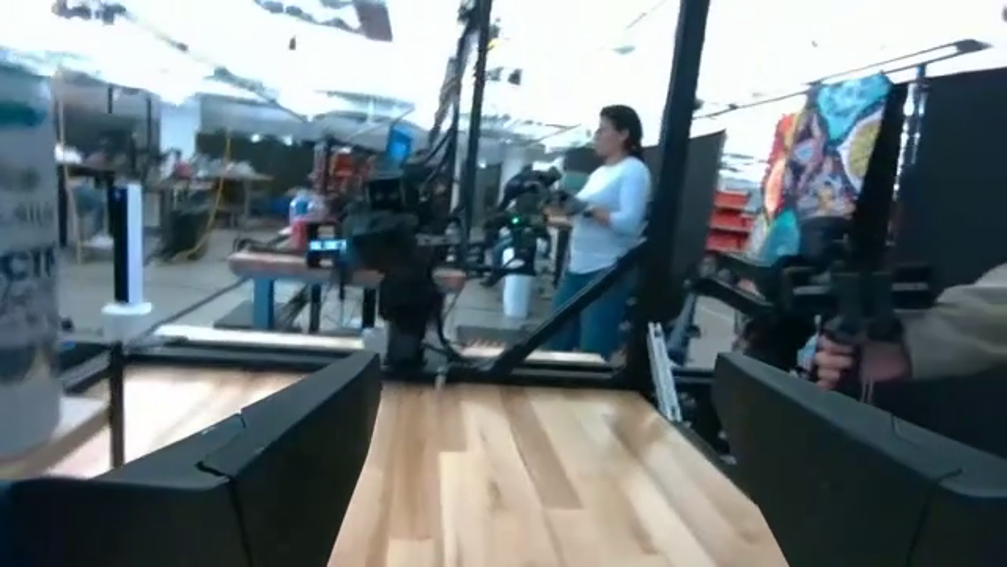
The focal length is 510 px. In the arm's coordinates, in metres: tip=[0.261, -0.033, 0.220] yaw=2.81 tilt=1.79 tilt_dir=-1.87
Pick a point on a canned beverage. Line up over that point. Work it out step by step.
Canned beverage: pixel (29, 218)
Going straight down, the gripper lands: below the image
Offset right in the image ≈ -0.204 m
Offset up in the image ≈ 0.096 m
Image right, in the arm's axes = (cos(yaw), sin(yaw)) = (cos(2.81), sin(2.81)) = (-0.946, 0.326)
Image up, in the arm's axes = (-sin(yaw), cos(yaw)) = (-0.326, -0.946)
Move = offset right × image right + offset up × image up = -0.204 × (-0.946, 0.326) + 0.096 × (-0.326, -0.946) = (0.162, -0.157) m
Target = tip + move = (0.261, -0.033) + (0.162, -0.157) = (0.423, -0.190) m
Distance to move = √(0.162² + (-0.157)²) = 0.226 m
Lined up already (within 0.02 m)? 0.226 ≥ 0.02, so no
